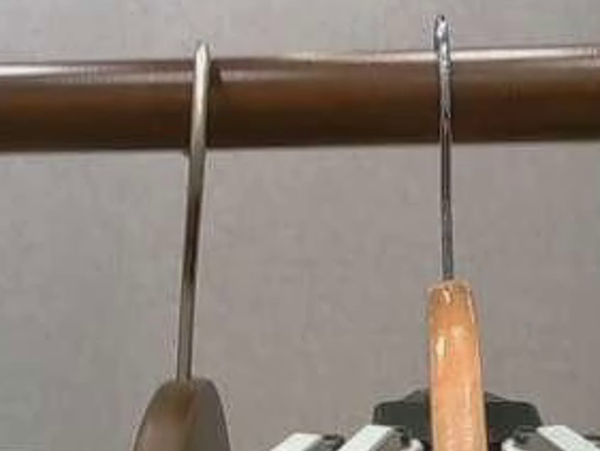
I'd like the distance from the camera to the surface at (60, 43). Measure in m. 1.94 m.
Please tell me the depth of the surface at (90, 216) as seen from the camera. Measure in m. 1.90 m.
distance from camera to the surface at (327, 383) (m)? 1.88 m.
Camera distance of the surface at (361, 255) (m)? 1.91 m.
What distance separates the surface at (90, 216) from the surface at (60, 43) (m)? 0.39 m.
